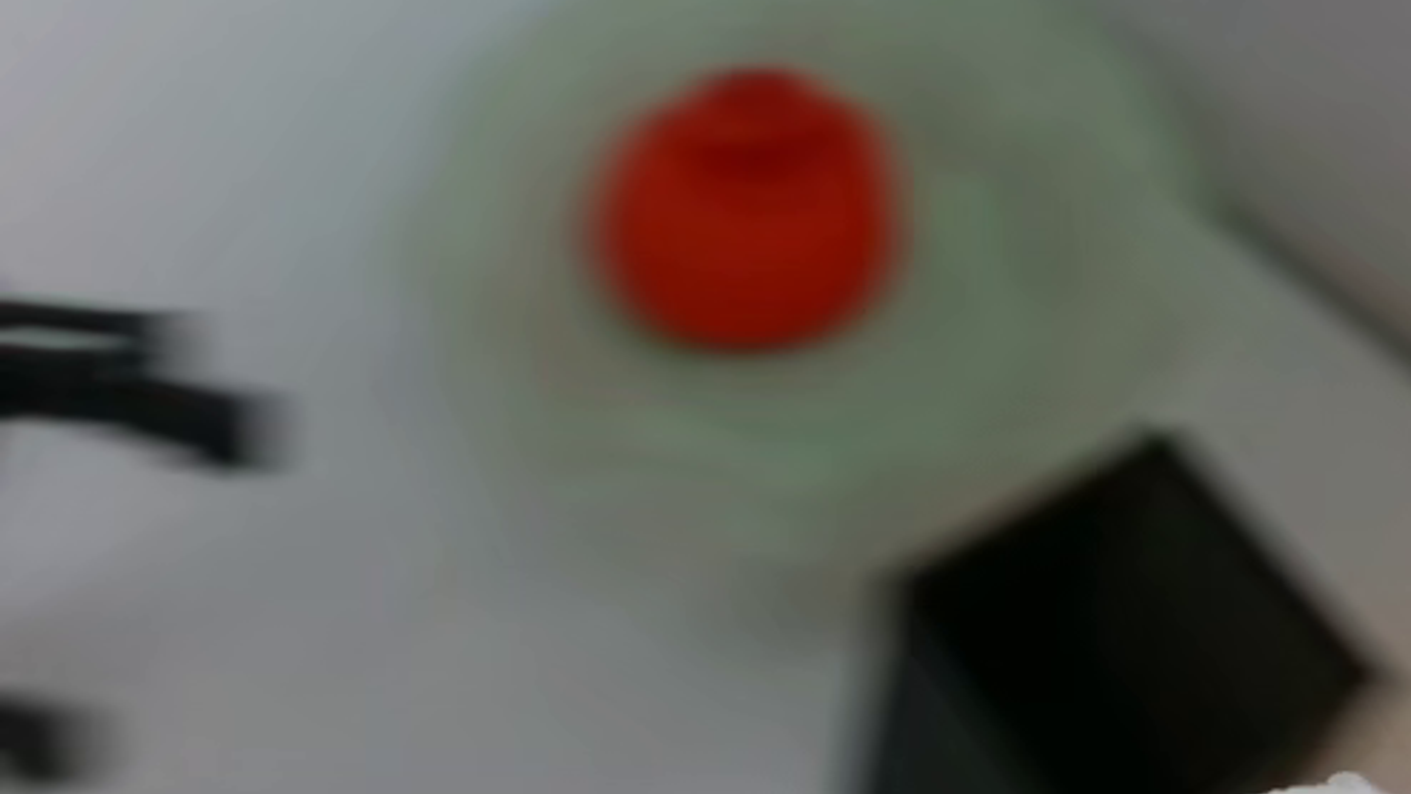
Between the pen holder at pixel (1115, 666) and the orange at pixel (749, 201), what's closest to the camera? Pretty sure it's the pen holder.
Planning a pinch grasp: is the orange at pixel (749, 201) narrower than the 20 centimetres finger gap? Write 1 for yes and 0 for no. 1
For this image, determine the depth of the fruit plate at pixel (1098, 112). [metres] Estimated at 0.527 metres.
